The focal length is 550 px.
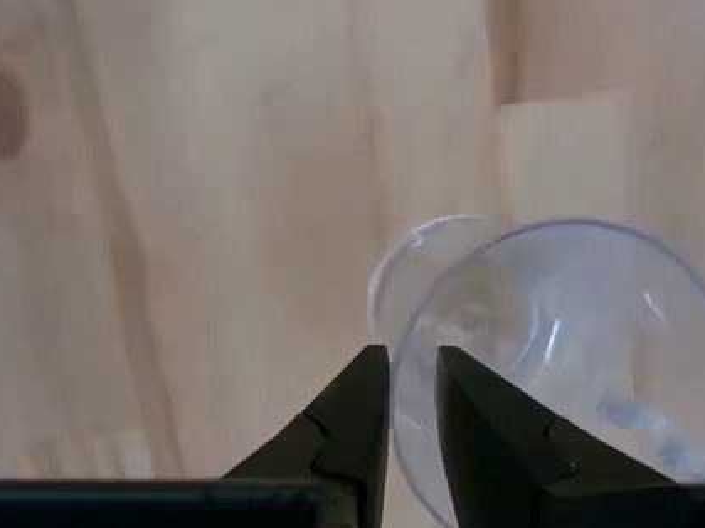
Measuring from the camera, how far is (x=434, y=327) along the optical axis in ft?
0.608

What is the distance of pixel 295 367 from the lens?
0.180 meters

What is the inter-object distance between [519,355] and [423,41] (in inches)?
4.27

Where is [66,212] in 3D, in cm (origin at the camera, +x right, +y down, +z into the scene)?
(-8.9, -1.6, 17.3)

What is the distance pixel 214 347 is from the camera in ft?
0.583

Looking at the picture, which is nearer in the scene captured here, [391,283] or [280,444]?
[280,444]

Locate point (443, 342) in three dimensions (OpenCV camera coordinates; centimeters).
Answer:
(3.1, 2.7, 18.7)

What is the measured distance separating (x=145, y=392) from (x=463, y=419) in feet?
0.420

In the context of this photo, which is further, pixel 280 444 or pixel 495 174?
pixel 495 174

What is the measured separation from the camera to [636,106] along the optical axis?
6.83 inches

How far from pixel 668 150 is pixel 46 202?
200 millimetres

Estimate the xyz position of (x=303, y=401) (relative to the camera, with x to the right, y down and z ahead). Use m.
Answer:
(-0.016, 0.046, 0.182)

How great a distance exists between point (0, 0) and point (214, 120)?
0.231ft

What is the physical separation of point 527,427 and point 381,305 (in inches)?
4.30

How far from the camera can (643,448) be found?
7.57 inches

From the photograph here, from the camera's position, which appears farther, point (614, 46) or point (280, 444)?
point (614, 46)

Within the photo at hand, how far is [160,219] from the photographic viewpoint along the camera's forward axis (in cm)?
17.3

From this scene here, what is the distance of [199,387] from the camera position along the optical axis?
17.9 cm

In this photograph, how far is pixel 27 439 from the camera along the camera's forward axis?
0.179m

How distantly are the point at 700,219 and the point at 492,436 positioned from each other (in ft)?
0.493

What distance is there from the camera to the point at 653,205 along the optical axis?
0.178 metres
